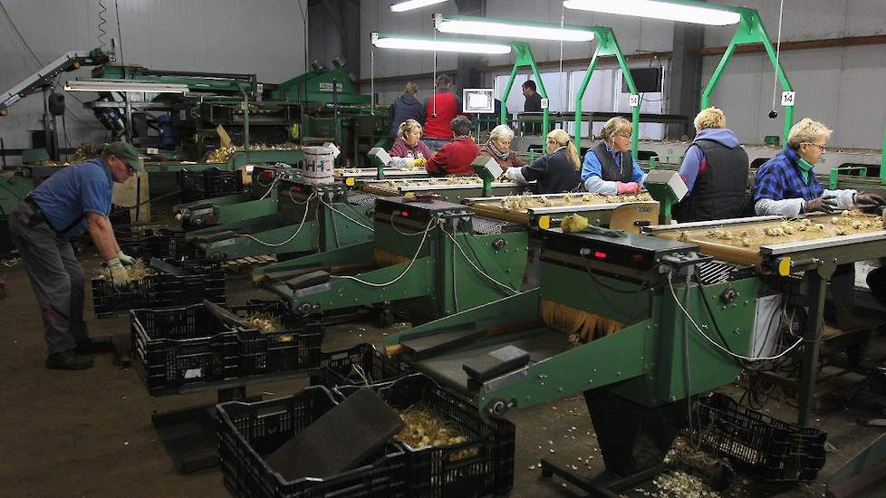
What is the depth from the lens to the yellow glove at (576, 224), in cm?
276.0
